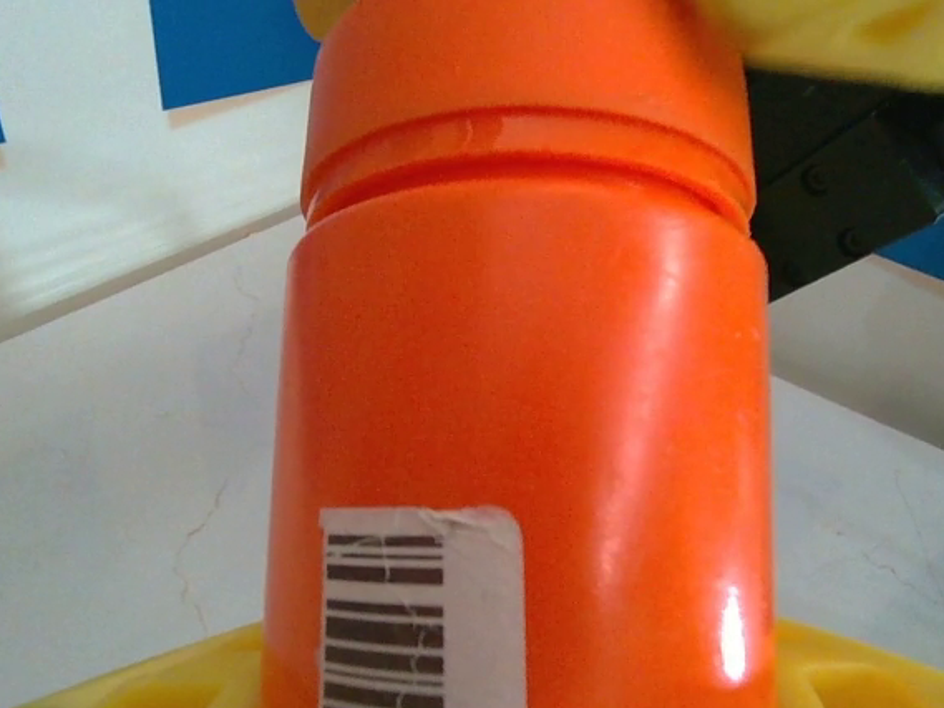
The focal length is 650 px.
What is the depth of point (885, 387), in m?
0.655
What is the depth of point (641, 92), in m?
0.056
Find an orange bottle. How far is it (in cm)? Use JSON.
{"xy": [518, 466], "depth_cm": 5.2}
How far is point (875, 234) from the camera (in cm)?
13.0
